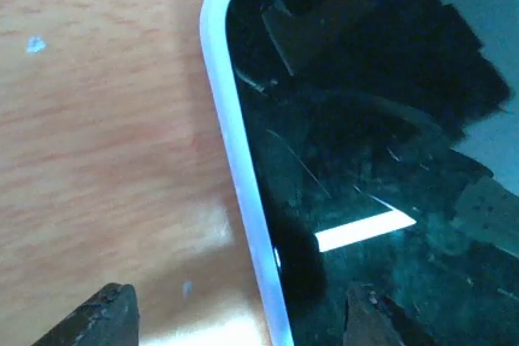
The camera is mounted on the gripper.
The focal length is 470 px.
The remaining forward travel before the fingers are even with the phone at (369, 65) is 2.6 centimetres.
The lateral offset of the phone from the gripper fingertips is 2.7 centimetres right.
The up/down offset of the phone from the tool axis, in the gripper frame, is 4.3 centimetres up.
